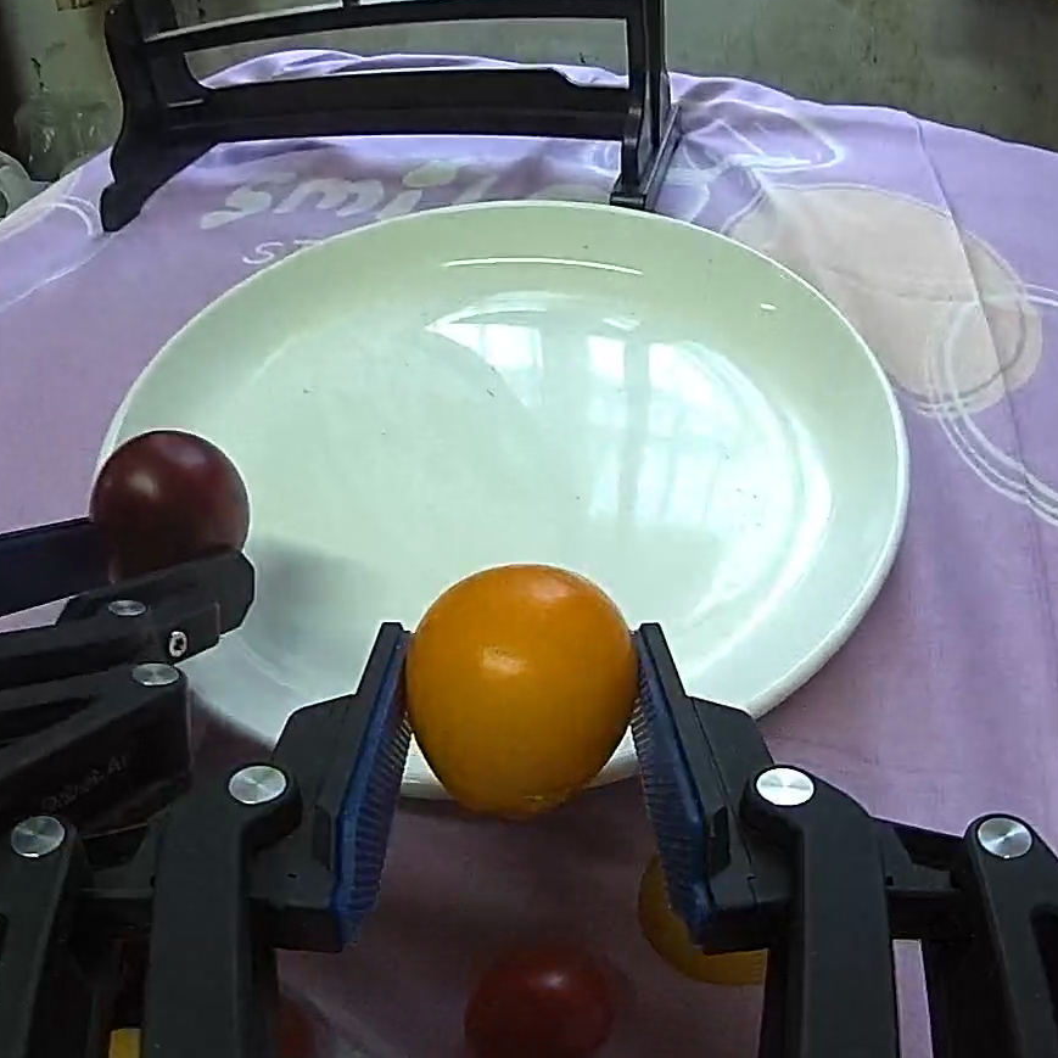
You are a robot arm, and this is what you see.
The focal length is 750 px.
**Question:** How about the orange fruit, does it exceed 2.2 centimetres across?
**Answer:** Yes.

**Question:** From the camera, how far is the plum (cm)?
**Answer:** 15.2 centimetres.

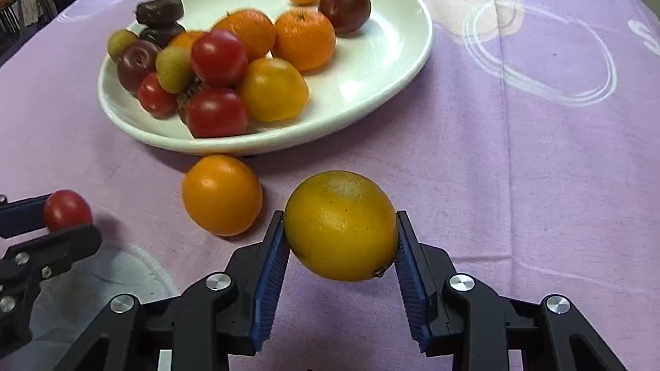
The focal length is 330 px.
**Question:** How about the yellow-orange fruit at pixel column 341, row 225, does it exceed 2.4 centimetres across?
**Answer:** Yes.

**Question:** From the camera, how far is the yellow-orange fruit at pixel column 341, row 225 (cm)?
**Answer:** 9.8 centimetres.

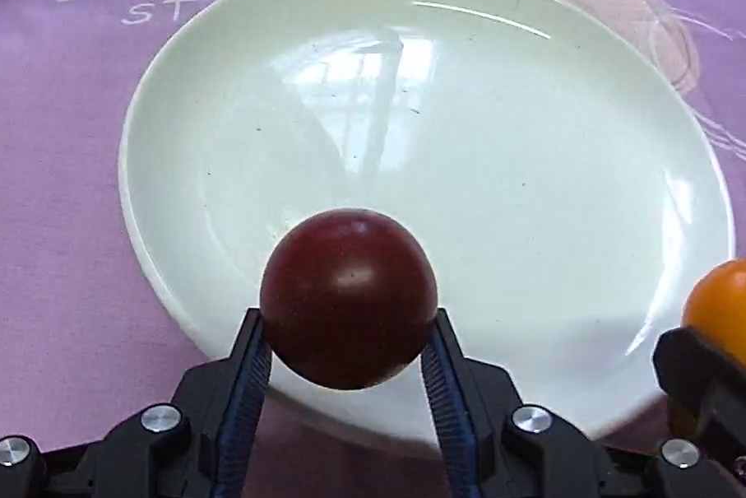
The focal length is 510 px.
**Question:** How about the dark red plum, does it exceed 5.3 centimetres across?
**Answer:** No.

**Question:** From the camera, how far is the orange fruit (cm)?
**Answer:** 8.5 centimetres.

